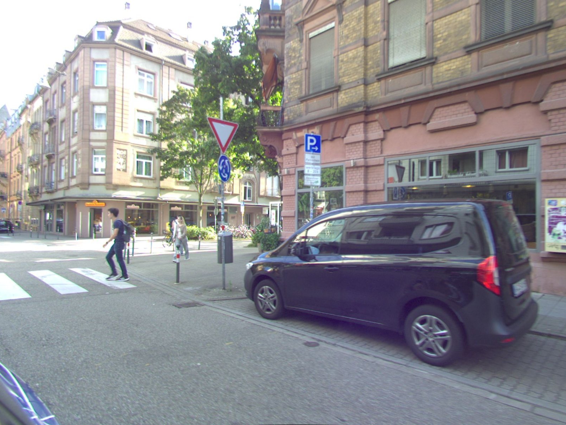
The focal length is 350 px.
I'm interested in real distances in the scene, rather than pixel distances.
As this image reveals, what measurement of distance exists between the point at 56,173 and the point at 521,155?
38419 mm

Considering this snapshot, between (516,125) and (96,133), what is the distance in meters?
30.4

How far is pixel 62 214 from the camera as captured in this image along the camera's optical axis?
3412 centimetres

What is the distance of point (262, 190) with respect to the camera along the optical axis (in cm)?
4014

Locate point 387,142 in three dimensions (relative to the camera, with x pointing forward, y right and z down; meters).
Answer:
(9.54, 2.87, -1.85)

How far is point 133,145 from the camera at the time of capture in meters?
30.7

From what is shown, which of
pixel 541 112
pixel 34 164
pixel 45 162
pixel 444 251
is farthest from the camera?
pixel 34 164

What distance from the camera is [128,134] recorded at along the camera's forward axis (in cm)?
3028

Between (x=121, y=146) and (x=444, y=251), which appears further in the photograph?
(x=121, y=146)

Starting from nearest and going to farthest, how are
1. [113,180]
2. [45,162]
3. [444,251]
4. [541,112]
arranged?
[444,251] < [541,112] < [113,180] < [45,162]

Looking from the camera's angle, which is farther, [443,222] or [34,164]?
[34,164]

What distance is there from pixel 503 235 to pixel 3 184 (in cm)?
7268

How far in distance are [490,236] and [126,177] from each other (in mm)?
30701

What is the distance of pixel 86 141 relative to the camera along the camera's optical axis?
1160 inches

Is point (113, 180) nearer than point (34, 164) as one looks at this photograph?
Yes

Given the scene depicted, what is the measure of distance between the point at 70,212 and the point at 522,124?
3477 cm

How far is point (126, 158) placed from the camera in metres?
30.2

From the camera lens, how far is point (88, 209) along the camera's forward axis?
29.3m

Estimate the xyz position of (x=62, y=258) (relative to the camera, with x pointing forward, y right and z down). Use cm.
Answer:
(1372, -829, 170)

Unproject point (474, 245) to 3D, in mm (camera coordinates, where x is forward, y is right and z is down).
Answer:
(3563, 1983, 337)

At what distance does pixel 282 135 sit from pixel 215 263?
4.75 metres

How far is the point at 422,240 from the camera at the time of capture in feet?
12.7

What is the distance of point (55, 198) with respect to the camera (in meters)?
36.2
